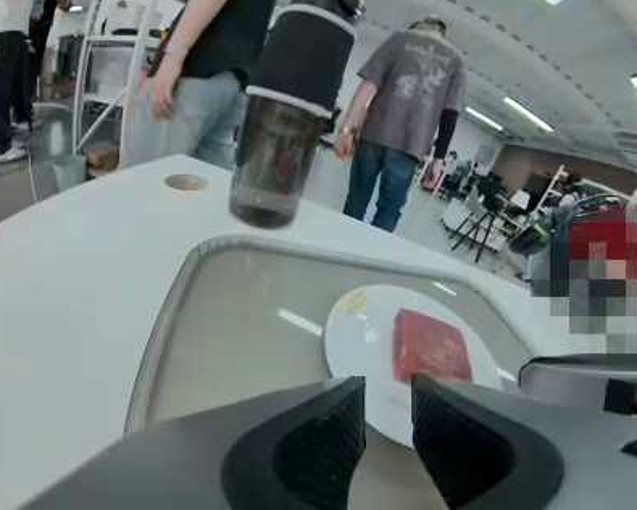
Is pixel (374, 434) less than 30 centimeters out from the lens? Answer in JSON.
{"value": true}

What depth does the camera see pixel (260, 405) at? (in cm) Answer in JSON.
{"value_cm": 7.8}

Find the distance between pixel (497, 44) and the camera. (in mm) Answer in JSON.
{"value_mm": 2062}

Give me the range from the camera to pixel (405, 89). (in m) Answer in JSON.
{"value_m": 0.999}

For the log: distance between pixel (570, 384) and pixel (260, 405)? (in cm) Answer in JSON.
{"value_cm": 16.6}

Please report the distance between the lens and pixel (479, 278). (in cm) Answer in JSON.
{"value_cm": 34.5}

